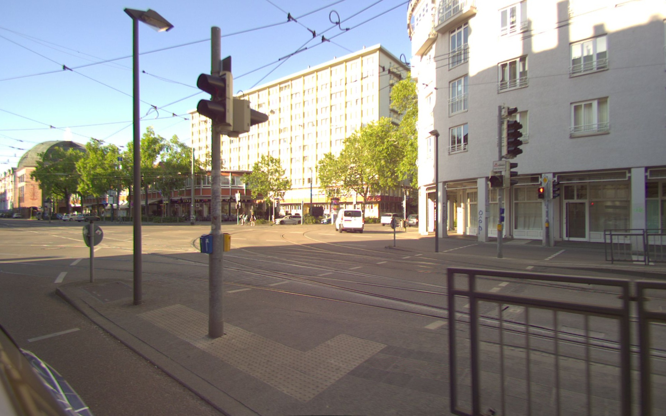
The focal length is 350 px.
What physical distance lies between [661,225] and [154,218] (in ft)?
239

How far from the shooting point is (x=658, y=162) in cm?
1404

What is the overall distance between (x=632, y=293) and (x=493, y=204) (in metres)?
14.9

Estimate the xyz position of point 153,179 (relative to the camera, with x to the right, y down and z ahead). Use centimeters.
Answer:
(-2905, -446, 5771)

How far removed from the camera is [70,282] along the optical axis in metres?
8.63

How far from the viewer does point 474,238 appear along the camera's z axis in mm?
23157

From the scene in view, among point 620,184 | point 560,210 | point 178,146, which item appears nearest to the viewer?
point 620,184

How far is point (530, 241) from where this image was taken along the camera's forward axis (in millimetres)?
19708

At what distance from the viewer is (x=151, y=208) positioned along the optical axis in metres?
66.5

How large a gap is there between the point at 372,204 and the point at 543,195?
1985 inches

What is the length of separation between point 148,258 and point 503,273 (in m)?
13.2

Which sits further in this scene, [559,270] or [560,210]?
[560,210]

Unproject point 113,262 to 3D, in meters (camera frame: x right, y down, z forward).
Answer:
(-7.87, 2.00, 12.72)

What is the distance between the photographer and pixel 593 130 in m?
15.6

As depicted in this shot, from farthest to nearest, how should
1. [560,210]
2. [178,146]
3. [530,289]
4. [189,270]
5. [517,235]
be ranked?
[178,146] > [517,235] > [560,210] > [189,270] > [530,289]

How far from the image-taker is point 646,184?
1431 centimetres

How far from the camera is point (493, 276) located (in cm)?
971

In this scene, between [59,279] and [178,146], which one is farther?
[178,146]

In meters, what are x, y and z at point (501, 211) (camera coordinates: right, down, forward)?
(10.72, 0.26, 21.36)

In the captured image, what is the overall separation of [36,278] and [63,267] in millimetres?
2465

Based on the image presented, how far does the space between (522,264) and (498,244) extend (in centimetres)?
819

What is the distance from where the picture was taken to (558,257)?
16250mm

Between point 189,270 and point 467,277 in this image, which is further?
point 189,270
